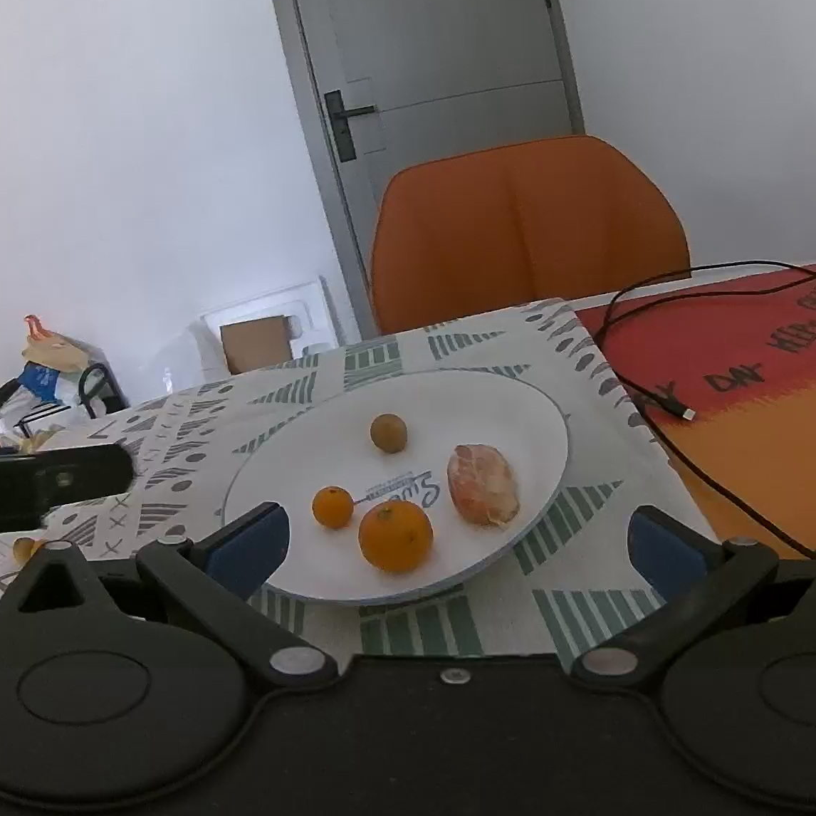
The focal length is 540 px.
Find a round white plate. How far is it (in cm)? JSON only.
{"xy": [446, 409], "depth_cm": 37.3}
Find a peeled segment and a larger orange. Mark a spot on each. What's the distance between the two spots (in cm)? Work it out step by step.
Peeled segment: pixel (481, 480), depth ≈ 29.7 cm
Larger orange: pixel (394, 535), depth ≈ 25.7 cm
Difference in the image plane ≈ 4.9 cm
Depth difference = 29.7 − 25.7 = 4.0 cm
Straight-line distance = √(difference in the image plane² + depth difference²) = √(4.9² + 4.0²) = 6.3 cm
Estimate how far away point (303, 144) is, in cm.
154.0
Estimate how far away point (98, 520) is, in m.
0.36
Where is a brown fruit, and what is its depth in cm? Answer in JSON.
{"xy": [390, 432], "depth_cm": 36.2}
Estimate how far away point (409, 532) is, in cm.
25.8
